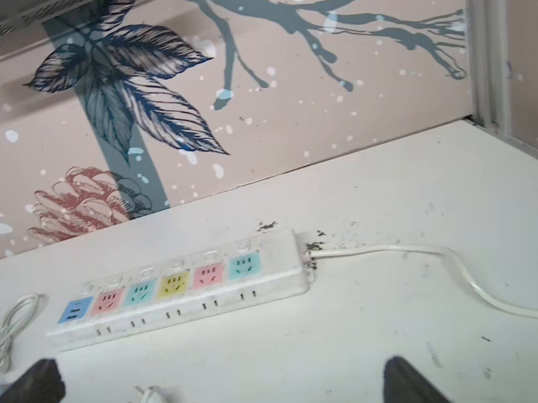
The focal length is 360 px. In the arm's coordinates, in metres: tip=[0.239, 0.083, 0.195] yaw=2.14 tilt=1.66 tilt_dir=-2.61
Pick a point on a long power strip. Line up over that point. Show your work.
Long power strip: at (181, 293)
Where the gripper would land: below the picture
Offset right in the picture ~ -0.097 m
Offset up in the picture ~ 0.247 m
Picture right, in the arm's axes = (cos(yaw), sin(yaw)) = (cos(2.14), sin(2.14)) = (-0.539, 0.842)
Picture up, in the arm's axes = (-sin(yaw), cos(yaw)) = (-0.842, -0.539)
Move = offset right * picture right + offset up * picture up = -0.097 * (-0.539, 0.842) + 0.247 * (-0.842, -0.539) = (-0.156, -0.215) m
New position = tip + move = (0.239, 0.083) + (-0.156, -0.215) = (0.083, -0.132) m
Distance to move = sqrt((-0.156)**2 + (-0.215)**2) = 0.266 m
Lined up already (within 0.02 m)? 0.266 >= 0.02, so no
